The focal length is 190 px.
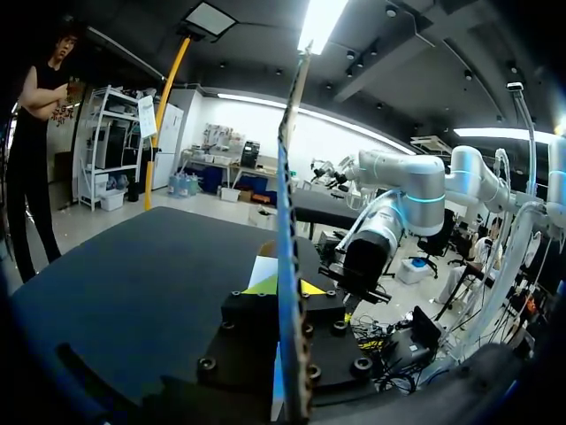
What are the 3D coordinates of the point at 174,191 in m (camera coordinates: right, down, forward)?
(-2.231, -0.324, 3.325)

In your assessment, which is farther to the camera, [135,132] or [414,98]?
[414,98]

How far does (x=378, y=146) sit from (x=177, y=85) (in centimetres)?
596.9

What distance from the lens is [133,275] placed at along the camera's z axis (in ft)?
0.893

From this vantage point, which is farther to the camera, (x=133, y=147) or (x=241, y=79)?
(x=241, y=79)

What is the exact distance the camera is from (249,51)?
2.920 metres

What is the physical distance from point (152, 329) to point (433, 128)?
5652 mm

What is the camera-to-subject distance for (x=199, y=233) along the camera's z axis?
556mm

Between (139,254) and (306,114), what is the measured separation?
5.057 meters

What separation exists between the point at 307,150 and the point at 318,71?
6.852ft

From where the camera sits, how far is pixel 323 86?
394.4 cm

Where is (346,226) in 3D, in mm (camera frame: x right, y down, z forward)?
(480, 144, 1395)

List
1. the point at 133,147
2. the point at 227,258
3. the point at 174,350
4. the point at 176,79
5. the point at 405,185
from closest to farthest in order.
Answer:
the point at 174,350
the point at 405,185
the point at 227,258
the point at 133,147
the point at 176,79

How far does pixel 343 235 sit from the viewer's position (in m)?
2.158

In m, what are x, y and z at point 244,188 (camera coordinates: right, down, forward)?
(-0.966, -0.472, 4.435)

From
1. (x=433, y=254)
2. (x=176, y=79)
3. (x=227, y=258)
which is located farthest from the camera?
(x=176, y=79)

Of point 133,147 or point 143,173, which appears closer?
point 133,147

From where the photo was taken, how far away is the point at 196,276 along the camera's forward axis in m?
0.354

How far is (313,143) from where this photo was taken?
15.457ft

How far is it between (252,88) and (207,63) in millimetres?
1508

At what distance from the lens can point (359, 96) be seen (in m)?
3.875

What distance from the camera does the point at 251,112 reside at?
446.7 centimetres

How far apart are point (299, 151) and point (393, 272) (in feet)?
11.939
